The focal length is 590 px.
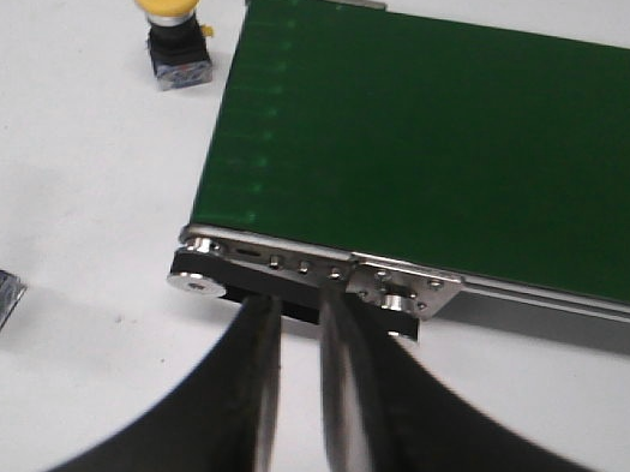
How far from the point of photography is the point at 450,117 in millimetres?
308

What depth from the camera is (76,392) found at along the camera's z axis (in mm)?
309

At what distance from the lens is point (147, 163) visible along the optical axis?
360 millimetres

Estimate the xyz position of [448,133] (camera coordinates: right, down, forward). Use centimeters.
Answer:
(6.8, -5.2, 30.4)

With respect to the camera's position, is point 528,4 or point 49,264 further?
point 528,4

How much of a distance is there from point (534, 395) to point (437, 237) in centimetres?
11.2

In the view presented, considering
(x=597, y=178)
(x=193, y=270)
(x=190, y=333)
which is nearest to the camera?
(x=193, y=270)

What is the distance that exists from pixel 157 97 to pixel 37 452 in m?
0.21

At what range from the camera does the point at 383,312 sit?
0.945ft

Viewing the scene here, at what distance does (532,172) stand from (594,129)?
0.05 metres

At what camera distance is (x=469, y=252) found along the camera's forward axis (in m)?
0.28

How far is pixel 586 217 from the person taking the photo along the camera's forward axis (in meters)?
0.29

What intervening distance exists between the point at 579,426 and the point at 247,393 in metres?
0.30

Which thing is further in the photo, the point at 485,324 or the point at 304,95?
the point at 485,324

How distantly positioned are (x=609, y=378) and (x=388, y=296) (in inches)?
5.44

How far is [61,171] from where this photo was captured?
0.35 metres

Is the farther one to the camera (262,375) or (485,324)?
(485,324)

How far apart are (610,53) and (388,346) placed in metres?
0.31

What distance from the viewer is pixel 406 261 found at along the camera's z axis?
0.903 feet

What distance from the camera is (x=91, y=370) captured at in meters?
0.31

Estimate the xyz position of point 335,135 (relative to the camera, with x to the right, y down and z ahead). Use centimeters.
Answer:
(1.0, -5.1, 29.9)

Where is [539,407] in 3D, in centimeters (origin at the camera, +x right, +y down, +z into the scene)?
(11.8, 9.0, 32.4)

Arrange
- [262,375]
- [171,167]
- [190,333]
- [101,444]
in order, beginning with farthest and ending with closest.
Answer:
1. [171,167]
2. [190,333]
3. [262,375]
4. [101,444]
